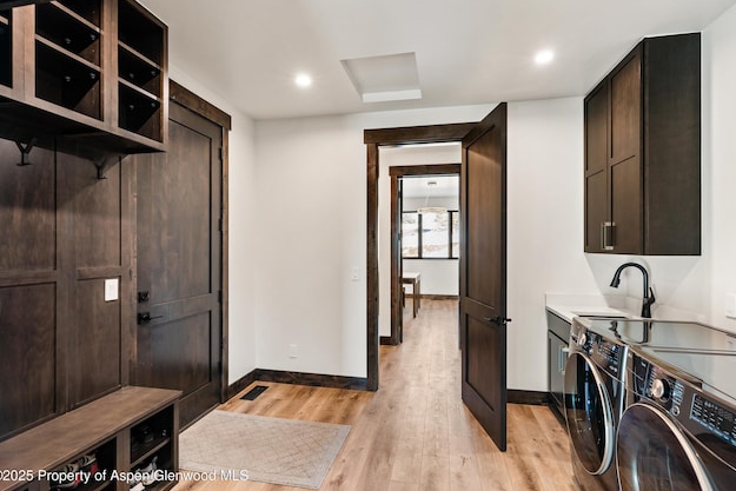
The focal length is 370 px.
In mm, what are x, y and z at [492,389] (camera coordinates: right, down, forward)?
(857, 987, 2525)

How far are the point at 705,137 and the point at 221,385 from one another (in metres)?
3.79

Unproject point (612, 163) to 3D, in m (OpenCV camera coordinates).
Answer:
(1.69, -0.57, 2.54)

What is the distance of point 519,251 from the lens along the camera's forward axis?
125 inches

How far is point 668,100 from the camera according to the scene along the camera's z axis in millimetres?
2173

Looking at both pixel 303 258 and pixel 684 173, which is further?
pixel 303 258

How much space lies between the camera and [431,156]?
4.97 m

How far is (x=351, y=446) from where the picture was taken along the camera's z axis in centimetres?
247

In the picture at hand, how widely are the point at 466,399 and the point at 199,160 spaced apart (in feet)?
9.54

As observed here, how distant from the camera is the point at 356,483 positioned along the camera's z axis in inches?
82.1

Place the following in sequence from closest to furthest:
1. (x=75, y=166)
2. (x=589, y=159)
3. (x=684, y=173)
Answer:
(x=75, y=166) < (x=684, y=173) < (x=589, y=159)

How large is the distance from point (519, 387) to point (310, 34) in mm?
3115

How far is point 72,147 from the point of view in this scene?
1.80m

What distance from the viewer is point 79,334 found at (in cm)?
184

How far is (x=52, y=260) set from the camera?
5.61ft

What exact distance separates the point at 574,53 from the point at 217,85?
2540 mm

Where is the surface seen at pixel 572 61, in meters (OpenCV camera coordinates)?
(1.37, -1.23, 2.47)

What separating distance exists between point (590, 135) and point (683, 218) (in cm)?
104

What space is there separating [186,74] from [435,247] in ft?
23.5

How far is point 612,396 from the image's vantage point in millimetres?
1497

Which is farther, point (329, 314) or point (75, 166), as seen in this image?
point (329, 314)

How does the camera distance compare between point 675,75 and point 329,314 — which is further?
point 329,314

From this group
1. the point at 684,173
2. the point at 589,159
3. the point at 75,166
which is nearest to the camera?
the point at 75,166
